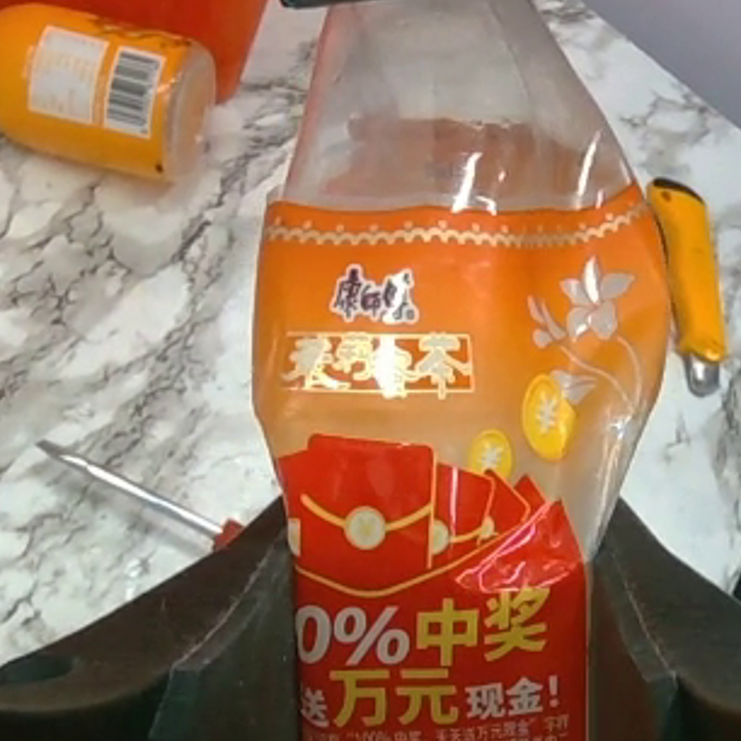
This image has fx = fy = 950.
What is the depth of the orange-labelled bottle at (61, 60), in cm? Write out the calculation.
Physical span ≈ 6.0 cm
Edge pixels: (40, 149), (74, 11)
Span in the image = sqrt((74 - 40)^2 + (149 - 11)^2) = 142 px
Distance = focal length * physical span / span in the image = 950 * 6.0 / 142 = 40.1 cm
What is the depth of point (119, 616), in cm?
9.0
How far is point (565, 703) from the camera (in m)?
0.119
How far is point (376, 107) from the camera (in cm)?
12.9
